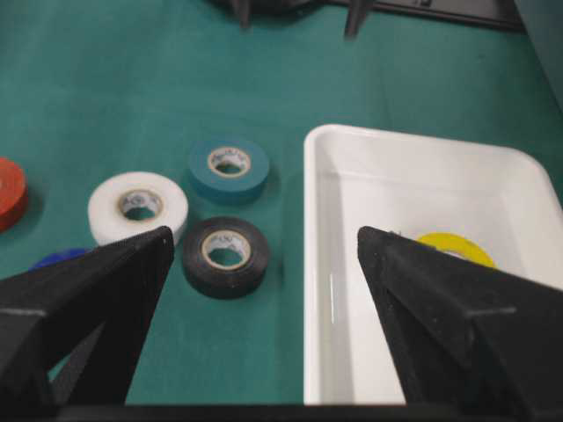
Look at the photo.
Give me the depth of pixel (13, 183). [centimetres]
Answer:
Approximately 43.5 centimetres.
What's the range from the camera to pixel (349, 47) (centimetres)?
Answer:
66.6 centimetres or so.
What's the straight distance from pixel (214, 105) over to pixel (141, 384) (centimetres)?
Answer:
I'd say 28.9 centimetres.
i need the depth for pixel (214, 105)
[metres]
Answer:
Roughly 0.555 metres from the viewpoint.
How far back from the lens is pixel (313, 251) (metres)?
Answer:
0.406 metres or so.
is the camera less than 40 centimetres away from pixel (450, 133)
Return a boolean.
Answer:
False
